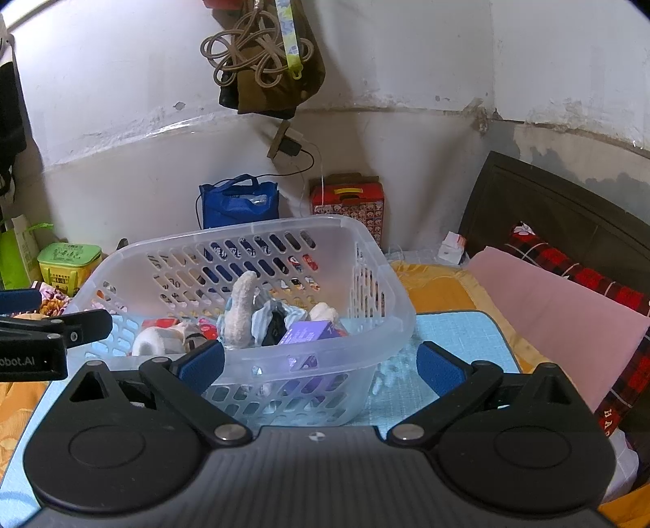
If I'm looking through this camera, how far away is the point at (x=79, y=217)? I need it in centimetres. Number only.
89.1

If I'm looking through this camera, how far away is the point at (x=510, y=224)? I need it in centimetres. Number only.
92.8

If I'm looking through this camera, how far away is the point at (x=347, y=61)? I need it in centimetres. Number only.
84.1

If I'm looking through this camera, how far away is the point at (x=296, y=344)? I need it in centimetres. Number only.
16.4

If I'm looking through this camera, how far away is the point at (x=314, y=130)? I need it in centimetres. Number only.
94.8

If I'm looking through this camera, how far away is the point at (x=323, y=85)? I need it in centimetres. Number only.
87.5

